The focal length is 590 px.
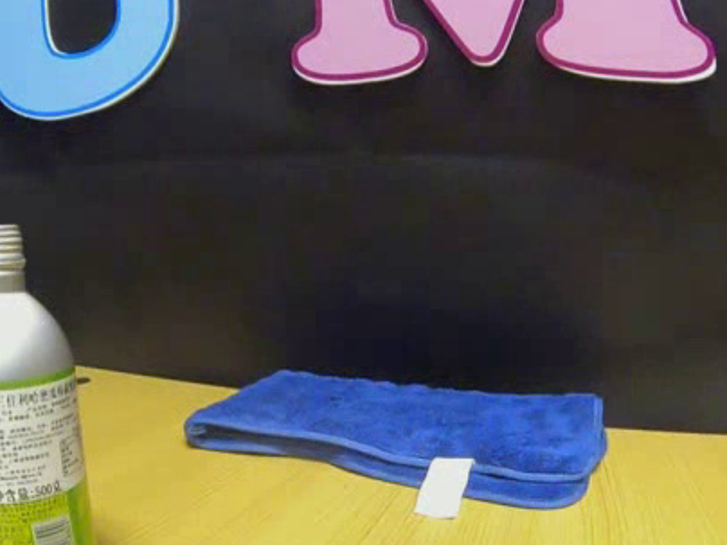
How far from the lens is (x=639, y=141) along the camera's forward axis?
1.481 feet

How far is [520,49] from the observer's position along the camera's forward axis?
459 mm

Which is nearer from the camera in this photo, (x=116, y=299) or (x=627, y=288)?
(x=627, y=288)

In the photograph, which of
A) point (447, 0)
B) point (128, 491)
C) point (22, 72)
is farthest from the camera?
point (22, 72)

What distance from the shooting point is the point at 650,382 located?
1.643 ft

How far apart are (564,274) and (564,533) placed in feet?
0.867

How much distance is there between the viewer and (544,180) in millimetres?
488

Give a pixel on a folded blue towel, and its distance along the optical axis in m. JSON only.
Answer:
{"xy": [402, 434], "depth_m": 0.461}

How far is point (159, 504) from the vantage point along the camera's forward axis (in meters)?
0.346

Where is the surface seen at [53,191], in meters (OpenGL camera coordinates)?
(-0.370, 0.122, -0.620)

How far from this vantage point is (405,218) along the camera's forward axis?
1.748 ft

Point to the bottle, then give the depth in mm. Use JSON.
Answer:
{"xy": [11, 441], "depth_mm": 173}

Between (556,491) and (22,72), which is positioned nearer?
(556,491)

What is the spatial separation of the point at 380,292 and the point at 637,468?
303 millimetres

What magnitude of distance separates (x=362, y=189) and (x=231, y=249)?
0.159 metres

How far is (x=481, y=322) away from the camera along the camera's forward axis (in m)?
0.539

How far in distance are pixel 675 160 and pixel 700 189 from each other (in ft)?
0.119

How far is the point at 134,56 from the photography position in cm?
54.6

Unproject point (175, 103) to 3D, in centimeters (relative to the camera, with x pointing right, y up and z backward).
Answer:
(-18.8, 20.6, -55.7)
